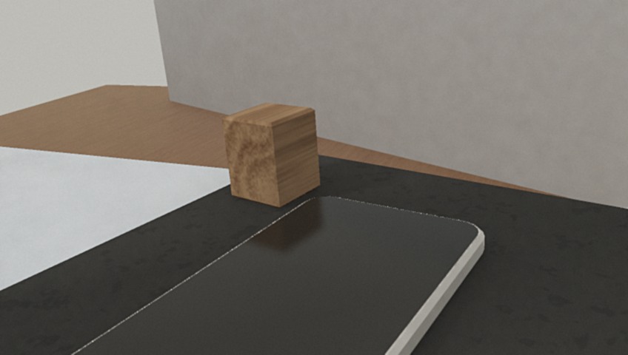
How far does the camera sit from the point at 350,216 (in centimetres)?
21.7

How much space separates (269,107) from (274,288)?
0.112 m

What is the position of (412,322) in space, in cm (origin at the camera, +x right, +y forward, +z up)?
(2.7, 15.2, -3.9)

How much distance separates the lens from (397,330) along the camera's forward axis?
148 millimetres

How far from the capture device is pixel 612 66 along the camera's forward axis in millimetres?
2192

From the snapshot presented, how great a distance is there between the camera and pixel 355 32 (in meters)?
3.135

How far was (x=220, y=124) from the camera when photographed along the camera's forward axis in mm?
4091

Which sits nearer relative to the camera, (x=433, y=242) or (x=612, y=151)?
(x=433, y=242)

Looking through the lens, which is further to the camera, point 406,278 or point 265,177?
point 265,177

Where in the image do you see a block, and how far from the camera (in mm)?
(272, 153), 239 mm

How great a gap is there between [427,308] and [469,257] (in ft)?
0.110

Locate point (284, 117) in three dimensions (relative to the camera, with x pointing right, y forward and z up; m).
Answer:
(-0.013, 0.241, 0.026)

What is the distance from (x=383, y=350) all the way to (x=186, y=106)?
4.777 m

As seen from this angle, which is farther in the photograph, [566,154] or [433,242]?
[566,154]

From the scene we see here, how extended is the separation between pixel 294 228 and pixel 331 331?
0.214 ft

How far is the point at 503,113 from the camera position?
8.528ft

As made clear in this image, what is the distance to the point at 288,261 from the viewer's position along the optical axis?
18.7 centimetres

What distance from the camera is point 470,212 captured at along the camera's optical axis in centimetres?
23.2
